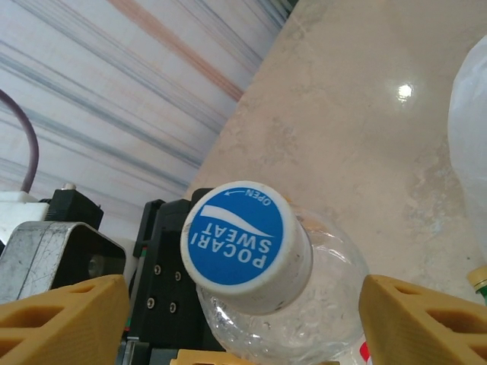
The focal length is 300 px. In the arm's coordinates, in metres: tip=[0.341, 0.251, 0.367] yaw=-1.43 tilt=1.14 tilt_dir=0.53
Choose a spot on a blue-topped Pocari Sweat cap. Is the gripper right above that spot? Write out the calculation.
Blue-topped Pocari Sweat cap: at (245, 247)
Going straight down, the gripper lands at: (453, 337)
Gap right in the image ~ 0.013 m (measured in the arm's xy plane; from this camera angle, the point appears left of the landing spot)
Gap up in the image ~ 0.007 m
Image right, in the arm's axes = (cos(yaw), sin(yaw)) = (cos(-1.43), sin(-1.43)) = (0.140, -0.990)
Image up, in the arm's axes = (-sin(yaw), cos(yaw)) = (0.990, 0.140)
Move = gap right * image right + gap up * image up = 0.013 * (0.140, -0.990) + 0.007 * (0.990, 0.140) = (0.009, -0.012) m
Target = tip + move = (0.341, 0.251) + (0.009, -0.012) = (0.350, 0.239) m
Distance to move = sqrt(0.009**2 + (-0.012)**2) = 0.015 m
Lined up (within 0.02 m)? 0.015 < 0.02, so yes
